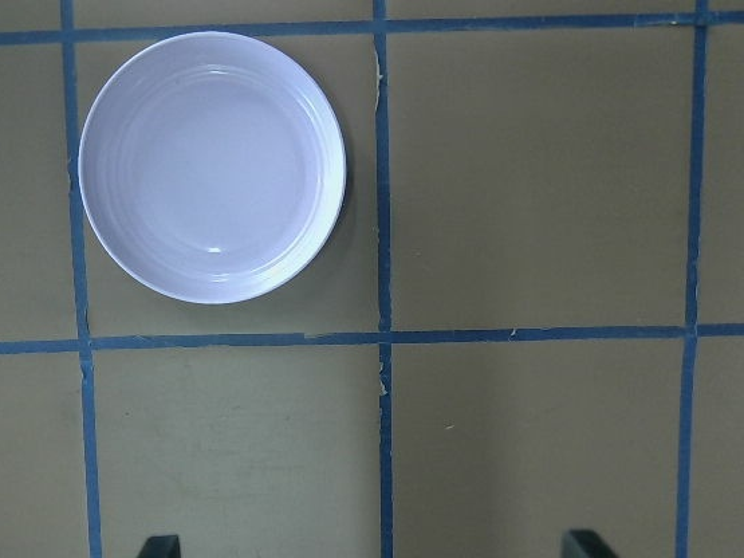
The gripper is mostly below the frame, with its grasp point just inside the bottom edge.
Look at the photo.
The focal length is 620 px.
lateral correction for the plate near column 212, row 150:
10cm to the left.
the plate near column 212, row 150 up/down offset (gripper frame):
16cm up.
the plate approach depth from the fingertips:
35cm.
